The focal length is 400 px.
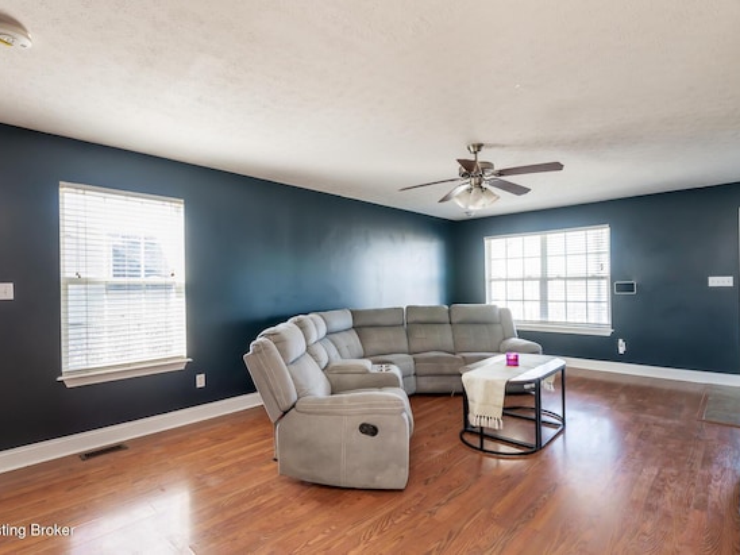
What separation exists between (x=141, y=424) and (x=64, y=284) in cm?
134

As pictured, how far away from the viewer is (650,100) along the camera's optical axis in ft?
8.53

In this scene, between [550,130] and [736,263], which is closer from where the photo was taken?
[550,130]

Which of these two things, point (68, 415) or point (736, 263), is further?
point (736, 263)

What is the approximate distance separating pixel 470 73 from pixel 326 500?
261 centimetres

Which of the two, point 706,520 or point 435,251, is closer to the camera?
point 706,520

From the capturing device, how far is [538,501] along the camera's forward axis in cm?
237

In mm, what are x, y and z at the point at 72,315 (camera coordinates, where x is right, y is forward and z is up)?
(-2361, 3099, -300)

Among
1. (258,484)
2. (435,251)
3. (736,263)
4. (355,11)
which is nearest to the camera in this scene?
(355,11)

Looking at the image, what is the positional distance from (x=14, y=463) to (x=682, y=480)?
456cm

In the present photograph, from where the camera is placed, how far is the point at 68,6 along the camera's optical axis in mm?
1627

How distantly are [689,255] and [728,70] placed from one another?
3.76 meters

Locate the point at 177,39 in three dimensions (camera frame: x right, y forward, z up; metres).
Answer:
(-0.92, 1.88, 1.14)

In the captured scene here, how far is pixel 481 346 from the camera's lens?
4995 mm

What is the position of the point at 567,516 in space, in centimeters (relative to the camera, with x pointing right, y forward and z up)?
(109, 222, -132)

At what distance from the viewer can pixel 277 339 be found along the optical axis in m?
2.79

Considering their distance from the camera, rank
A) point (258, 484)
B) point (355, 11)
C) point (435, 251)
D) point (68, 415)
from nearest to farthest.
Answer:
point (355, 11) < point (258, 484) < point (68, 415) < point (435, 251)

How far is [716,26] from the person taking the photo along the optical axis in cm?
183

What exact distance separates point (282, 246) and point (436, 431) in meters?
2.60

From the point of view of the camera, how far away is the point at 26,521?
2173 mm

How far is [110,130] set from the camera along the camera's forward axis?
2971mm

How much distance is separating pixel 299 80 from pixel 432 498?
8.49ft

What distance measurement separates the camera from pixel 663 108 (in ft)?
8.92
